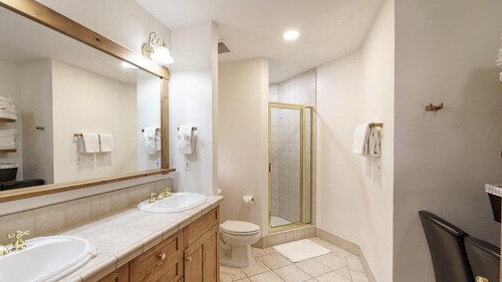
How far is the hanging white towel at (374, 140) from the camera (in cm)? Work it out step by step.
Opposite edges: (375, 126), (374, 157)
Real size ≈ 25.5 cm
Size in the image = √((375 - 374)² + (157 - 126)²) = 31 px
Focal length ≈ 220 px
Distance from the camera = focal length · real size / size in the image = 220 · 25.5 / 31 = 181.0 cm
